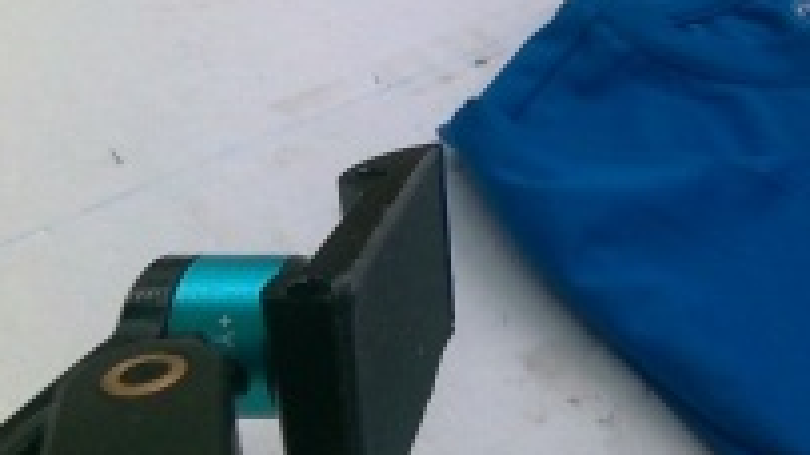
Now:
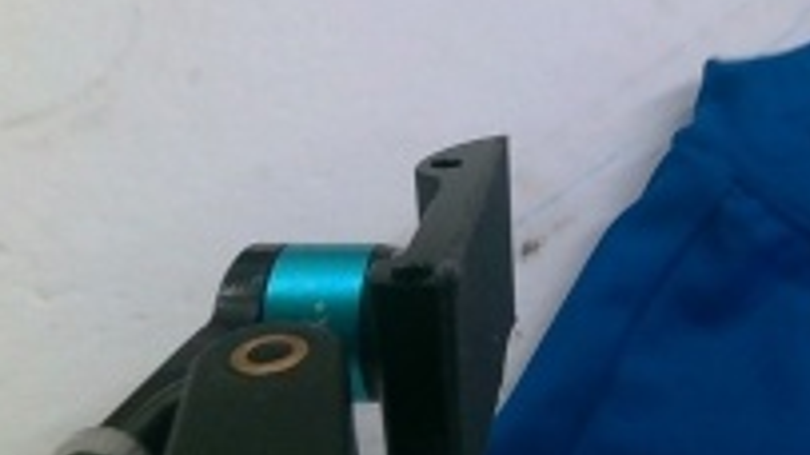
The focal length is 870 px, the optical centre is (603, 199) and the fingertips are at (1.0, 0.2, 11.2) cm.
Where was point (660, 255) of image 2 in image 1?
[555, 53]
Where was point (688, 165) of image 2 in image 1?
[573, 9]
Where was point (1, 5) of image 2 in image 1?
out of view
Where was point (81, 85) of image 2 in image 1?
out of view
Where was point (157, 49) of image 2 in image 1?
out of view
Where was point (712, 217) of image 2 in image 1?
[584, 35]
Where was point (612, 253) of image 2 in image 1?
[528, 51]
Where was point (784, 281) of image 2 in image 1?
[633, 78]
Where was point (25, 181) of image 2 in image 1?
[194, 20]
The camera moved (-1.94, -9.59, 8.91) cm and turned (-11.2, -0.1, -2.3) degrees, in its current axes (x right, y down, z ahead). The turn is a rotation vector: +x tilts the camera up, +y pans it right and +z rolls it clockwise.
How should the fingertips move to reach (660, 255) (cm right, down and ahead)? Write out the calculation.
Same point in image 1: (555, 53)
Lens distortion: small
Without the rotation = (555, 53) rotated by (11.2, 0.1, 2.3) degrees = (564, -132)
Shift in y = -132 - 255 = -387 px
Pixels from centre = -132 - 199 = -331 px
Depth = (focal length * move down - pixels from centre * move ahead) / shift = (870 * (-9.59) - (-331) * 8.91) / (-387) = (-8343.3 - (-2949.21)) / (-387) = -5394.09 / (-387) = 13.9 cm
Right of the camera = (x - centre x) * depth / focal length = (660 - 603) * 13.9 / 870 = 0.9 cm
Down from the camera = (y - centre y) * depth / focal length = (255 - 199) * 13.9 / 870 = 0.9 cm
Offset = (right, down, depth) - fingertips = (0.9, 0.9, 13.9) - (1.0, 0.2, 11.2) = (-0.1, 0.7, 2.7) cm
Between the fingers? no
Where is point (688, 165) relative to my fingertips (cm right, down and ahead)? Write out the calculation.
Same point in image 1: (573, 9)
Lens distortion: small
Without the rotation = (573, 9) rotated by (11.2, 0.1, 2.3) degrees = (584, -181)
Shift in y = -181 - 165 = -346 px
Pixels from centre = -181 - 199 = -380 px
Depth = (focal length * move down - pixels from centre * move ahead) / shift = (870 * (-9.59) - (-380) * 8.91) / (-346) = (-8343.3 - (-3385.8)) / (-346) = -4957.5 / (-346) = 14.3 cm
Right of the camera = (x - centre x) * depth / focal length = (688 - 603) * 14.3 / 870 = 1.4 cm
Down from the camera = (y - centre y) * depth / focal length = (165 - 199) * 14.3 / 870 = -0.6 cm
Offset = (right, down, depth) - fingertips = (1.4, -0.6, 14.3) - (1.0, 0.2, 11.2) = (0.4, -0.8, 3.1) cm
Between the fingers? no
